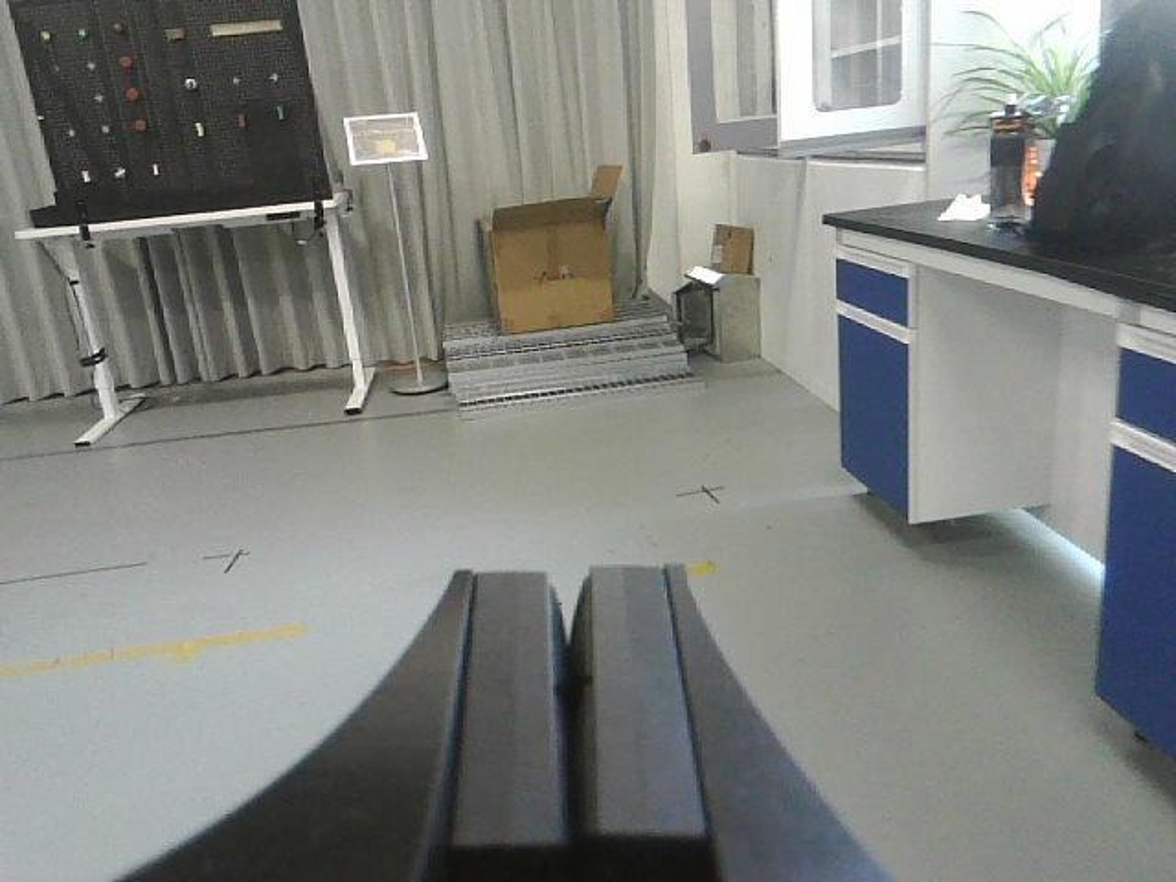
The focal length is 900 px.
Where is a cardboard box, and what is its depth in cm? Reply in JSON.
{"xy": [548, 247], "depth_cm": 375.3}
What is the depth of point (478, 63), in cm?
409.8
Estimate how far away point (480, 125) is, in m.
4.182
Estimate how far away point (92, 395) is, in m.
4.266
